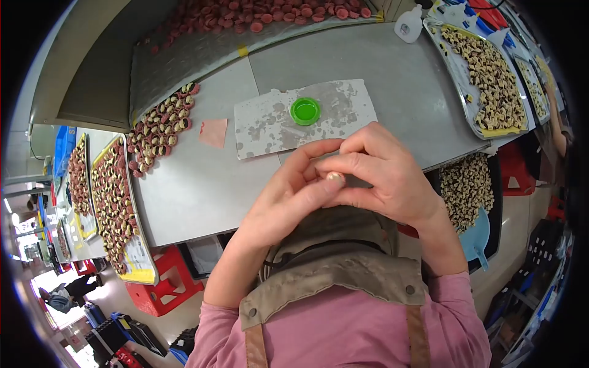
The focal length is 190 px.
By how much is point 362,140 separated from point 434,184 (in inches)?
16.02

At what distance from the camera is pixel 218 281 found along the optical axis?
245mm

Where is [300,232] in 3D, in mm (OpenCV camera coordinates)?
(17, 87, 377)

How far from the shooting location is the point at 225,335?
20.0 cm

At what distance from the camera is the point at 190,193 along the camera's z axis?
0.283 m

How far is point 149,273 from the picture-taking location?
323mm

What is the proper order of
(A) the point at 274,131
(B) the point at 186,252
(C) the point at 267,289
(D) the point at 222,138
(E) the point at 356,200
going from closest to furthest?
(E) the point at 356,200 < (C) the point at 267,289 < (A) the point at 274,131 < (D) the point at 222,138 < (B) the point at 186,252

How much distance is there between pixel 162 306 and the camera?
2.846ft

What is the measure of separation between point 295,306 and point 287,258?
0.562 feet

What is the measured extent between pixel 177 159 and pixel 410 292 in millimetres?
397

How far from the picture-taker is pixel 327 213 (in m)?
0.361

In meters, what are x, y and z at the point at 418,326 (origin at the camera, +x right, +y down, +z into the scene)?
(0.133, 0.145, 0.124)

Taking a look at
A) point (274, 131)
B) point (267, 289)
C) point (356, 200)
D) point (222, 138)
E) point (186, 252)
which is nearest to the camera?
point (356, 200)

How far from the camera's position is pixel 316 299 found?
19.3cm

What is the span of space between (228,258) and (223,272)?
3.3 centimetres

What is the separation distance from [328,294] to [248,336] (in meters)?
0.108

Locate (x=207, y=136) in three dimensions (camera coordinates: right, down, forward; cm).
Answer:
(-13.4, -8.3, 27.0)

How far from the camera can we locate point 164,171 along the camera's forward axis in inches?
11.35

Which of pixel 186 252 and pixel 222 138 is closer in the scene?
pixel 222 138

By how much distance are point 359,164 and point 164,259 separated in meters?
1.418

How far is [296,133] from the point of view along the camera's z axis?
234 mm

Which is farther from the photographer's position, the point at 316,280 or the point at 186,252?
the point at 186,252

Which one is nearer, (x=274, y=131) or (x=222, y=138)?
(x=274, y=131)
